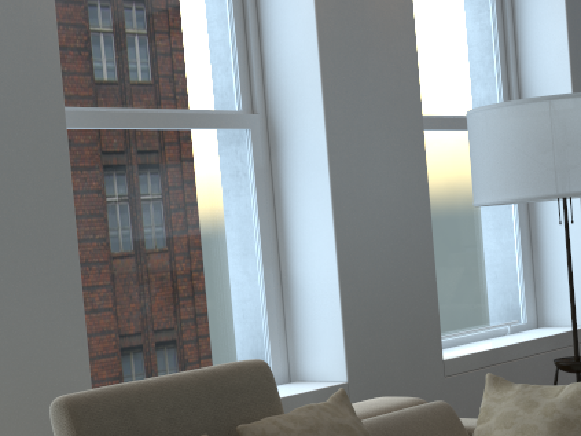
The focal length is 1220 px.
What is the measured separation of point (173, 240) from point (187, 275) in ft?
0.52

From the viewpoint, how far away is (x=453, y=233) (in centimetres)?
633

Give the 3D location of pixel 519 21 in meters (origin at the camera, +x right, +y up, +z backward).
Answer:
(1.27, 1.09, -6.87)

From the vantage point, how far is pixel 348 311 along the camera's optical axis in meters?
5.13

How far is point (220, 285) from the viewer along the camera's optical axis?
5.05 m

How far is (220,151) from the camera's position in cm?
512

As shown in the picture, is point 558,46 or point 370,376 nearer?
point 370,376

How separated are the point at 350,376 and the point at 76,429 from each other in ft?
7.06

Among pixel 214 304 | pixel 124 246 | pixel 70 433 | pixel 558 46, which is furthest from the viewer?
pixel 558 46

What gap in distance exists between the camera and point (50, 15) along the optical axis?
4098 mm

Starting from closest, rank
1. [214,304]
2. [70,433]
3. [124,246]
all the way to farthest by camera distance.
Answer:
[70,433], [124,246], [214,304]

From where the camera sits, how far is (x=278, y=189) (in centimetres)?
531

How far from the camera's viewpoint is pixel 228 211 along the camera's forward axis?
513 centimetres

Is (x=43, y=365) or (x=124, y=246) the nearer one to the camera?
(x=43, y=365)

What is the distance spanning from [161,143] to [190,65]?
404 mm

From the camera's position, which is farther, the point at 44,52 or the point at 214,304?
the point at 214,304

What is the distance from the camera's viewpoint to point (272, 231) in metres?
5.31

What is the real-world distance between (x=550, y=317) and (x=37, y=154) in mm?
3694

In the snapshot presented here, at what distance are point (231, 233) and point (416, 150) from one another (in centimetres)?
101

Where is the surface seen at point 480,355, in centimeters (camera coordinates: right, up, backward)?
(91, -66, -584)

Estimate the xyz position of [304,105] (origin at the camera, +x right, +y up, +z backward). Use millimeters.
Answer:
(57, 473, -5185)

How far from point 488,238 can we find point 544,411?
2708 millimetres

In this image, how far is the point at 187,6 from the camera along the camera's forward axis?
5092 millimetres
